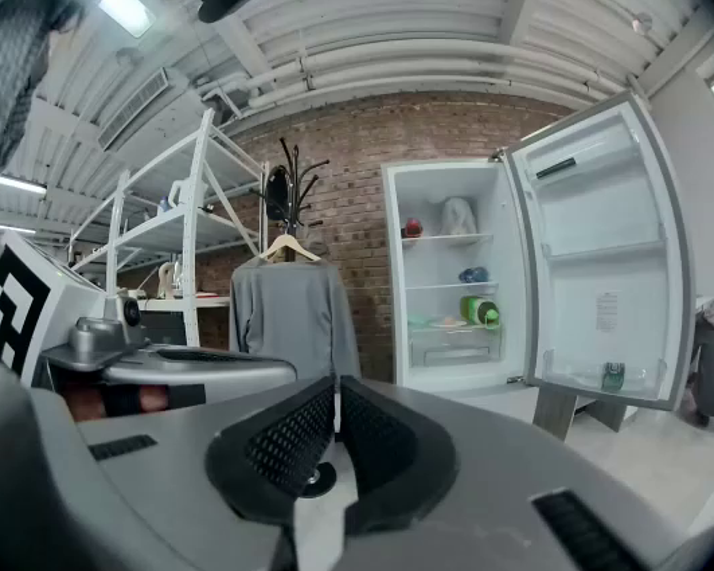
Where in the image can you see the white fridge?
(473, 280)

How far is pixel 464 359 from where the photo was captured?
726mm

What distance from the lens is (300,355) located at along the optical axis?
2.456ft

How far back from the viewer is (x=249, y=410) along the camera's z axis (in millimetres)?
61

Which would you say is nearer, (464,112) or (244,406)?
(244,406)

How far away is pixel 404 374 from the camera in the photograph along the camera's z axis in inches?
25.59

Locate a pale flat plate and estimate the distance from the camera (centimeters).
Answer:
[451,325], 74.7 centimeters

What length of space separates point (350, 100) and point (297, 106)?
445mm

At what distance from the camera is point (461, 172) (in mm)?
662

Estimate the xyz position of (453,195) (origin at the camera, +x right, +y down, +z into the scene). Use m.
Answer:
(0.438, -0.400, 0.832)

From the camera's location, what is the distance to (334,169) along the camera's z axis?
1268 millimetres

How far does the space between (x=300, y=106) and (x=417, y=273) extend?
163.2cm

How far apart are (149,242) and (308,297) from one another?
3.947 ft

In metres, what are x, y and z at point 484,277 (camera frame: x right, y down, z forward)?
(0.558, -0.034, 0.821)

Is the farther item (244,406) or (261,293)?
(261,293)

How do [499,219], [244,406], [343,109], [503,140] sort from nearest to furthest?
[244,406]
[499,219]
[503,140]
[343,109]

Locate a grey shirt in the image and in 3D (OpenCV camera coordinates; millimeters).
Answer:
[296, 315], at (-232, 115, 754)

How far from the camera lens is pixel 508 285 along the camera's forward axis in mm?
678

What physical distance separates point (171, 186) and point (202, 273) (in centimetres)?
71.1

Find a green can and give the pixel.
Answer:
(482,312)

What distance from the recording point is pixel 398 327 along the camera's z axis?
2.171 feet
